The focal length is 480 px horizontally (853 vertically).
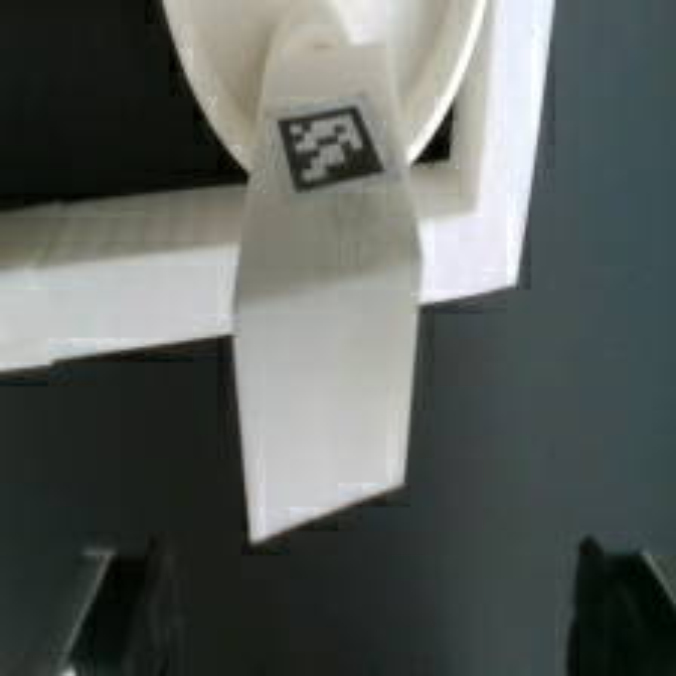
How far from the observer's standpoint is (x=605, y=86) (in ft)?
0.657

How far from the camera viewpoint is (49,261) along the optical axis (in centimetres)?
15.6

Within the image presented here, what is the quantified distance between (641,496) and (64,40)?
0.319 metres

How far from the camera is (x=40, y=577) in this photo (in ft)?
0.759

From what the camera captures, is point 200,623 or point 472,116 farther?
point 200,623

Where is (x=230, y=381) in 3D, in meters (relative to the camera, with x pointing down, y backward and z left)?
(0.013, -0.216, 0.051)

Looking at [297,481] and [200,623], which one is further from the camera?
[200,623]

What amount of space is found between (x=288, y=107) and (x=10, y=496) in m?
0.181

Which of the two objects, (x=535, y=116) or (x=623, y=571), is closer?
(x=623, y=571)

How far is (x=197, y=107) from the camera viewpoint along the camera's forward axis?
0.178 metres

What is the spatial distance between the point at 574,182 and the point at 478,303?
5.1cm

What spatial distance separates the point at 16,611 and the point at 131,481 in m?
0.074

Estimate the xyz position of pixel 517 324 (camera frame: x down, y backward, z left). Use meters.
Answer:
(-0.002, -0.232, -0.085)

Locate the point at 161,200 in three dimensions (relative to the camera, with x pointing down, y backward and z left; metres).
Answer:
(-0.028, -0.178, 0.068)

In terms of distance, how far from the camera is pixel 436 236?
17.4cm

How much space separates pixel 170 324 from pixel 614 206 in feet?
0.638

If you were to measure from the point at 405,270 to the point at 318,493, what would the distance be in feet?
0.112

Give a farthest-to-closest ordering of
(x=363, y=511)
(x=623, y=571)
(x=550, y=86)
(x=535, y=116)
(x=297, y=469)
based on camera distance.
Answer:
(x=363, y=511)
(x=550, y=86)
(x=535, y=116)
(x=297, y=469)
(x=623, y=571)

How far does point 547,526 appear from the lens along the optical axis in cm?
28.0

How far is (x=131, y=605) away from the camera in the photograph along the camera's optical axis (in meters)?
0.071

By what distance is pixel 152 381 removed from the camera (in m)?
0.210

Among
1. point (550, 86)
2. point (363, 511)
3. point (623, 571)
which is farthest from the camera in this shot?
point (363, 511)

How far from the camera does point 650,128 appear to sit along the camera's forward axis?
210 mm
